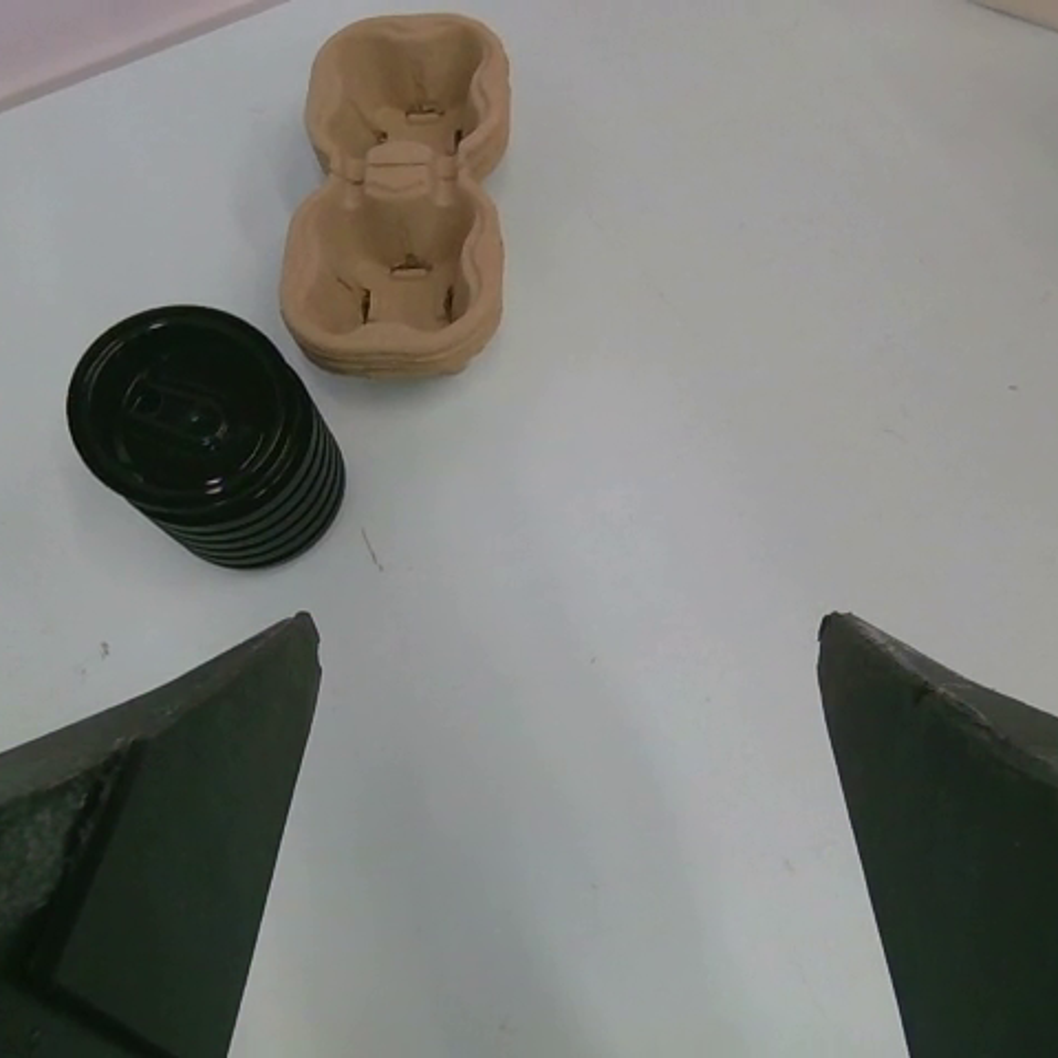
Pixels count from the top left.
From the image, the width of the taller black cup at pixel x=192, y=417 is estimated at 3.4 in.
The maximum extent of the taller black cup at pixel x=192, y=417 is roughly 4.9 in.
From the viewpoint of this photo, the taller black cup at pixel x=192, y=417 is 14.5 in away.
